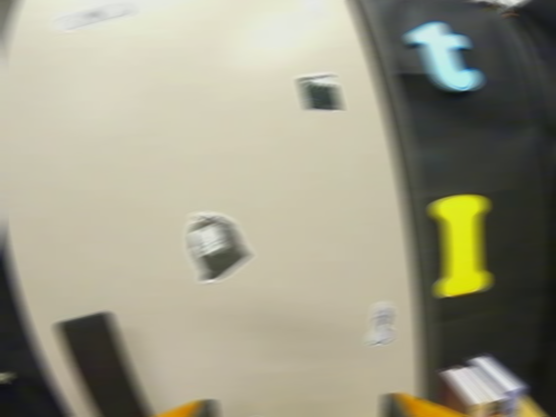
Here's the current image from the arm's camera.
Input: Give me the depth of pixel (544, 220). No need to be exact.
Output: Its depth is about 83 cm.
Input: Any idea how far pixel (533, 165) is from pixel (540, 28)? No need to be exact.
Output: It's about 50 cm.
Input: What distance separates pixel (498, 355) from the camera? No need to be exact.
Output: Approximately 85 cm.
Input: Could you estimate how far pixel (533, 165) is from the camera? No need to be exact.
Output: Roughly 83 cm.
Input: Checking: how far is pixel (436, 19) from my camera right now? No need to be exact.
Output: Looks like 85 cm.
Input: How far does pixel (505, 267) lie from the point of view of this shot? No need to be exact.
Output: Somewhere near 85 cm.
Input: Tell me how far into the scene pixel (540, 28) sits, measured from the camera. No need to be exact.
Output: Its depth is about 74 cm.
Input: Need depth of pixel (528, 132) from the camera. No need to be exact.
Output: About 84 cm from the camera.
